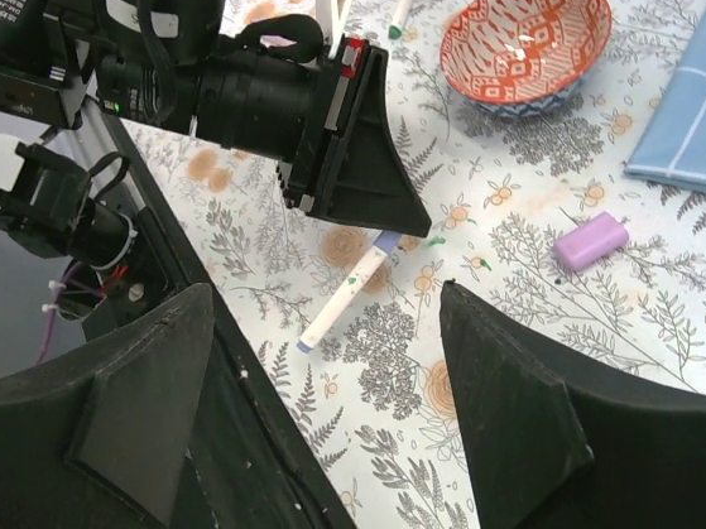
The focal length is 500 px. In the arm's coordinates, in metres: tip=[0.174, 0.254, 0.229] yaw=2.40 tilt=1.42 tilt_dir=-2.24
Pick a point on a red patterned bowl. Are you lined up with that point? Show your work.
Red patterned bowl: pixel (520, 49)
Spot straight below the gripper: (478, 414)
Offset right in the image ≈ 0.080 m
Offset up in the image ≈ 0.273 m
Image right, in the arm's axes = (cos(yaw), sin(yaw)) = (cos(2.40), sin(2.40)) = (-0.737, 0.675)
Image up, in the arm's axes = (-sin(yaw), cos(yaw)) = (-0.675, -0.737)
Move = offset right × image right + offset up × image up = 0.080 × (-0.737, 0.675) + 0.273 × (-0.675, -0.737) = (-0.243, -0.147) m
Goal = tip + move = (0.174, 0.254) + (-0.243, -0.147) = (-0.069, 0.107) m
Length of the move = √((-0.243)² + (-0.147)²) = 0.284 m
Lined up (within 0.02 m)? 0.284 ≥ 0.02, so no
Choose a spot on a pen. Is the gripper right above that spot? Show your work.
Pen: pixel (385, 241)
Spot straight below the gripper: (478, 414)
Offset right in the image ≈ -0.035 m
Offset up in the image ≈ 0.105 m
Image right, in the arm's axes = (cos(yaw), sin(yaw)) = (cos(2.40), sin(2.40)) = (-0.737, 0.675)
Image up, in the arm's axes = (-sin(yaw), cos(yaw)) = (-0.675, -0.737)
Move = offset right × image right + offset up × image up = -0.035 × (-0.737, 0.675) + 0.105 × (-0.675, -0.737) = (-0.045, -0.101) m
Goal = tip + move = (0.174, 0.254) + (-0.045, -0.101) = (0.129, 0.153) m
Length of the move = √((-0.045)² + (-0.101)²) = 0.111 m
Lined up (within 0.02 m)? 0.111 ≥ 0.02, so no
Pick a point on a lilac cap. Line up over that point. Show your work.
Lilac cap: pixel (601, 235)
Spot straight below the gripper: (478, 414)
Offset right in the image ≈ 0.095 m
Offset up in the image ≈ 0.096 m
Image right, in the arm's axes = (cos(yaw), sin(yaw)) = (cos(2.40), sin(2.40)) = (-0.737, 0.675)
Image up, in the arm's axes = (-sin(yaw), cos(yaw)) = (-0.675, -0.737)
Move = offset right × image right + offset up × image up = 0.095 × (-0.737, 0.675) + 0.096 × (-0.675, -0.737) = (-0.135, -0.007) m
Goal = tip + move = (0.174, 0.254) + (-0.135, -0.007) = (0.039, 0.247) m
Length of the move = √((-0.135)² + (-0.007)²) = 0.135 m
Lined up before moving (within 0.02 m)? 0.135 ≥ 0.02, so no
